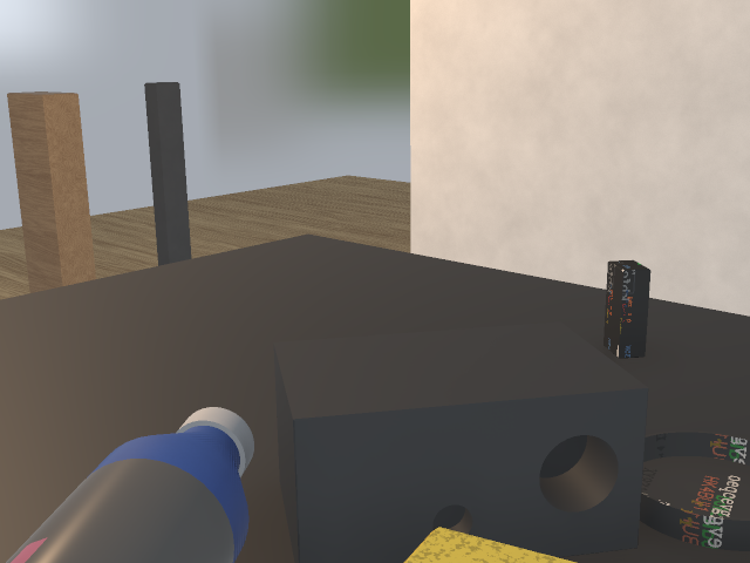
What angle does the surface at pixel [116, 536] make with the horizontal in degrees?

19

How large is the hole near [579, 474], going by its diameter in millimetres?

29

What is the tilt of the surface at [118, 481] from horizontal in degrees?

3

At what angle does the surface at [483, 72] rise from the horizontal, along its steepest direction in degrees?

90

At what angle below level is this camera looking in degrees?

15

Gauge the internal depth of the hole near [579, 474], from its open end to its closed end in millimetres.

26

